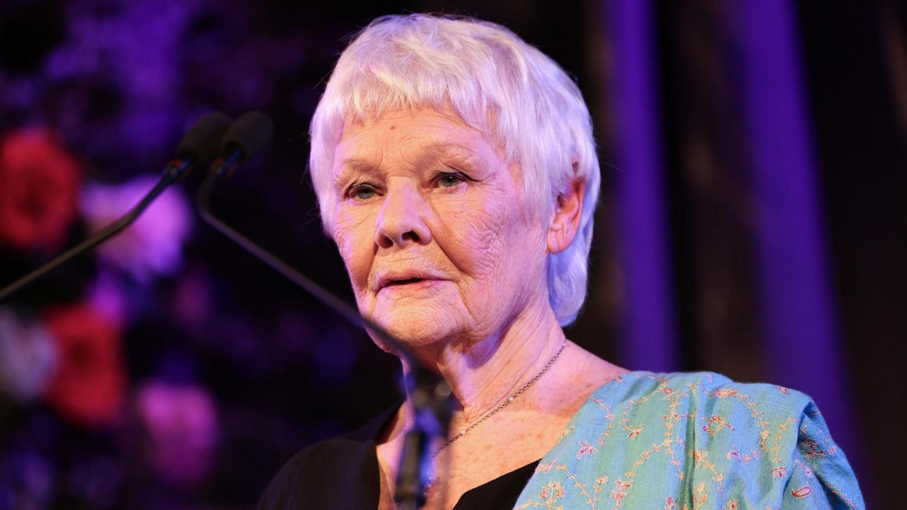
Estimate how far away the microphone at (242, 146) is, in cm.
307.2
